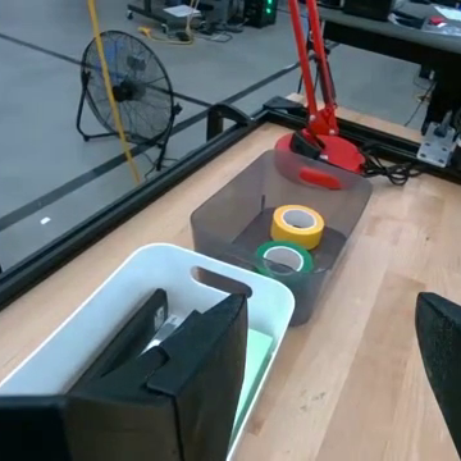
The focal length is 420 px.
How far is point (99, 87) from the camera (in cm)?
216.4
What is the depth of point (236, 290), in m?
0.361
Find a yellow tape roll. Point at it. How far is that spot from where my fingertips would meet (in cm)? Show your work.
Where the fingertips would meet: at (330, 307), depth ≈ 11.0 cm
Yellow tape roll: at (297, 224), depth ≈ 49.7 cm
Ahead = object depth − fingertip depth = 49.7 − 11.0 = 38.7 cm
Right of the fingertips ≈ -0.3 cm
Down from the fingertips ≈ -3.1 cm
Total distance = √(ahead² + right² + down²) = √(38.7² + (-0.3)² + (-3.1)²) = 38.8 cm
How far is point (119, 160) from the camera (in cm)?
218.9
